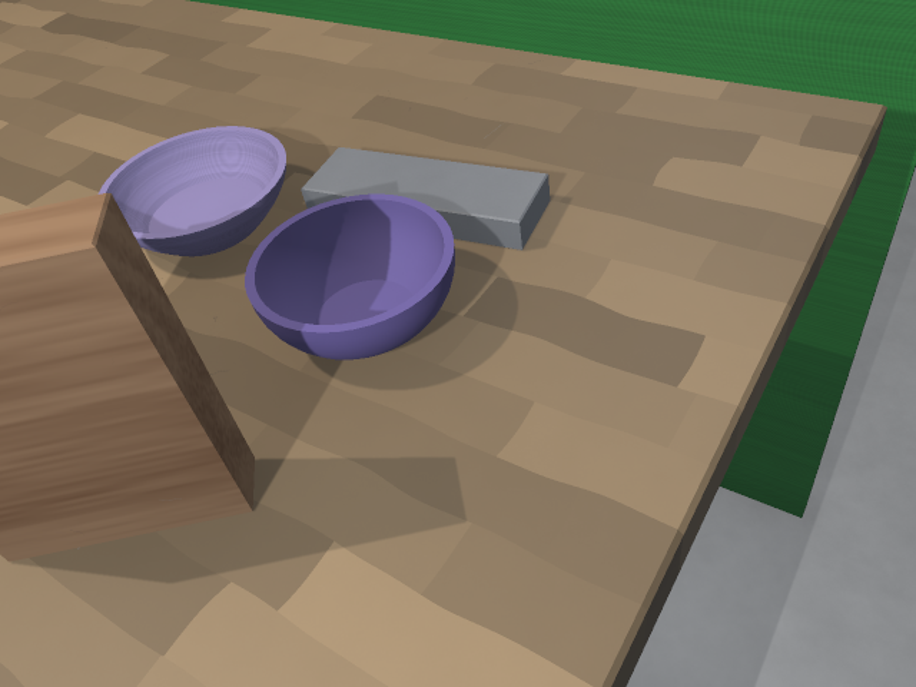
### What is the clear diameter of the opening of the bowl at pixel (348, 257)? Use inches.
3.1

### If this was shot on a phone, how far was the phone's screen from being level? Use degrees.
45

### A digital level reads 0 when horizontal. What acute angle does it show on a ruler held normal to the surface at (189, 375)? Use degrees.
0

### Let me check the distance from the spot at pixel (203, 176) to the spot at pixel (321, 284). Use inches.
4.9

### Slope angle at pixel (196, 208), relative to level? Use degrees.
0

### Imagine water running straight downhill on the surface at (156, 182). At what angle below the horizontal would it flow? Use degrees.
53

